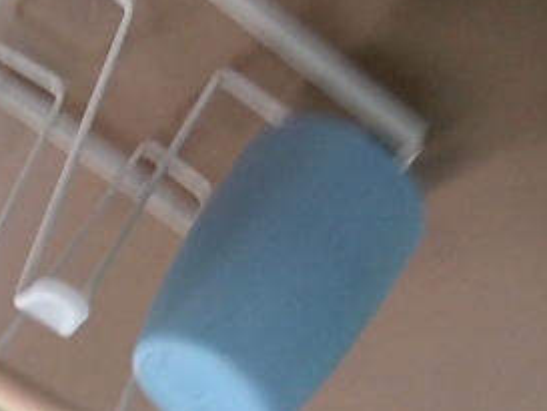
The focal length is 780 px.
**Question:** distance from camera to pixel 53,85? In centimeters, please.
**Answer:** 38.0 centimeters

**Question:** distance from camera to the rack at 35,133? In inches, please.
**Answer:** 16.0 inches

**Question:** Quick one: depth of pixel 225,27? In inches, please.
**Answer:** 13.2 inches

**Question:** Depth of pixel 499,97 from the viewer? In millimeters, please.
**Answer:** 334 millimeters

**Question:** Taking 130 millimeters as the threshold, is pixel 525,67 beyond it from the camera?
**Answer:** Yes

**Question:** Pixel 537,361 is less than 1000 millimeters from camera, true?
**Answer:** Yes

